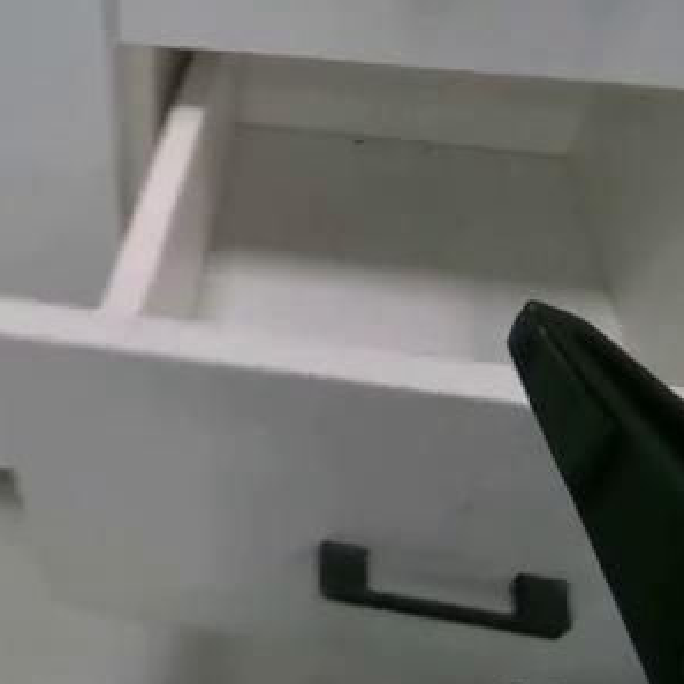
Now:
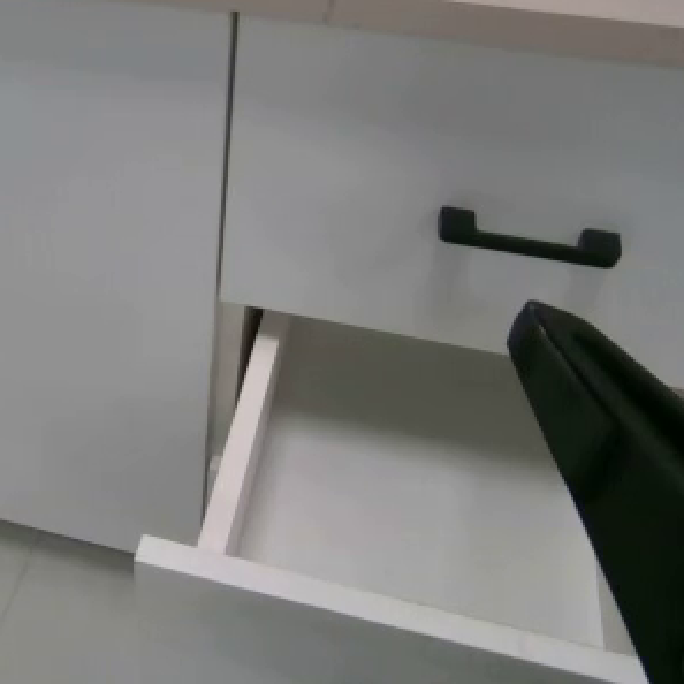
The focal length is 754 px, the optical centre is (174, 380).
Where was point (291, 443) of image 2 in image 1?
[237, 288]
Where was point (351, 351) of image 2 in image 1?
[305, 187]
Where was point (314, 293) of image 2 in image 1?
[242, 15]
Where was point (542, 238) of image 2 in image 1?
out of view
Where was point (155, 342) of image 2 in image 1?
[40, 136]
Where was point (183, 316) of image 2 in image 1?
[71, 86]
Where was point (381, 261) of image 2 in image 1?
out of view
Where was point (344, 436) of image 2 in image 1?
[303, 277]
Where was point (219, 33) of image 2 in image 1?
out of view
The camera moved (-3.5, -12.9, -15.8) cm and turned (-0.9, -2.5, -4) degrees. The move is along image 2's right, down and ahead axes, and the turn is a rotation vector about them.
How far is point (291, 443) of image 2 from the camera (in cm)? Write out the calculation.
Match in image 1: (237, 288)
Lens distortion: small
Without the rotation = (237, 288) rotated by (0.9, 2.5, 4) degrees = (277, 281)
Shift in y = 281 − 443 = -162 px
Pixels from centre = 281 − 380 = -99 px
Depth = (focal length × move down − pixels from centre × move ahead) / shift = (754 × (-12.9) − (-99) × (-15.8)) / (-162) = (-9726.6 − 1564.2) / (-162) = -11290.8 / (-162) = 69.7 cm
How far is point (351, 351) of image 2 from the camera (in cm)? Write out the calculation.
Match in image 1: (305, 187)
Lens distortion: small
Without the rotation = (305, 187) rotated by (0.9, 2.5, 4) degrees = (354, 183)
Shift in y = 183 − 351 = -168 px
Pixels from centre = 183 − 380 = -197 px
Depth = (focal length × move down − pixels from centre × move ahead) / shift = (754 × (-12.9) − (-197) × (-15.8)) / (-168) = (-9726.6 − 3112.6) / (-168) = -12839.2 / (-168) = 76.4 cm
